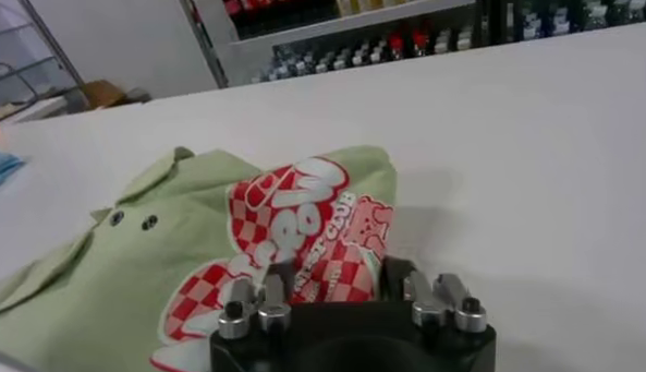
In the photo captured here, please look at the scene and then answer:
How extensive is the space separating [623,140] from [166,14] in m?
2.44

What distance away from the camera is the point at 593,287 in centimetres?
18.6

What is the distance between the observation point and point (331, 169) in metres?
0.25

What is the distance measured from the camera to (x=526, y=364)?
0.547ft

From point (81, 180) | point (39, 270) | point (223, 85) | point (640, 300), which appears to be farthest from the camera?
point (223, 85)

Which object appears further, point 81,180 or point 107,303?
point 81,180

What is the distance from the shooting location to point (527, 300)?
0.19 metres

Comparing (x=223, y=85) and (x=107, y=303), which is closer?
(x=107, y=303)

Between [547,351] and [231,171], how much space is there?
0.887 ft

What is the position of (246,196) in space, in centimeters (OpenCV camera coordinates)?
(-5.7, 0.8, 27.2)

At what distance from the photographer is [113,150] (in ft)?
1.91

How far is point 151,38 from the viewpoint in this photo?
91.19 inches

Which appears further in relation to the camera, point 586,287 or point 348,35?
point 348,35

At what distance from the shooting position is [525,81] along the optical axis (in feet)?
1.22

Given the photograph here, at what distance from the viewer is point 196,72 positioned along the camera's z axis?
236.5 cm

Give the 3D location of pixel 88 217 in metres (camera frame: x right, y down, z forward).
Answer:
(-0.271, 0.037, 0.420)

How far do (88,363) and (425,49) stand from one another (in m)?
1.22

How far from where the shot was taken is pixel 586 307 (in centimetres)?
17.9

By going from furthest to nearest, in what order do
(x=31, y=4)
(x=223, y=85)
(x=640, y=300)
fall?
(x=31, y=4)
(x=223, y=85)
(x=640, y=300)

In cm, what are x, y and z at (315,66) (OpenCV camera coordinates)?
(-2.9, -46.4, 140.8)

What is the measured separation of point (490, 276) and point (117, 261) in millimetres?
264

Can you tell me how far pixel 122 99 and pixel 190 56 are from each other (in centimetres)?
75.1

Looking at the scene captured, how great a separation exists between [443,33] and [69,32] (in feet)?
8.33
